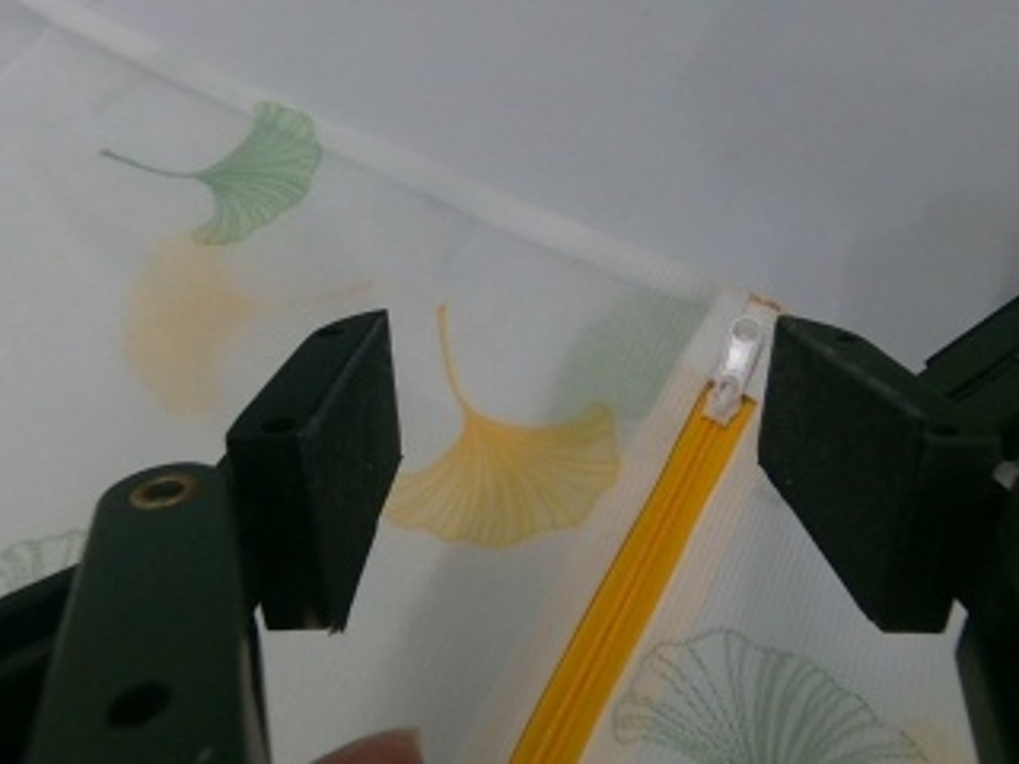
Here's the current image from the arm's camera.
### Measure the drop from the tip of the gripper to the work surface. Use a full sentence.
To bring its tips level with the work surface, the hand must descend 51 mm.

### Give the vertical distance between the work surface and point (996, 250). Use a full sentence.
Measured up from the work surface, point (996, 250) is at 0 mm.

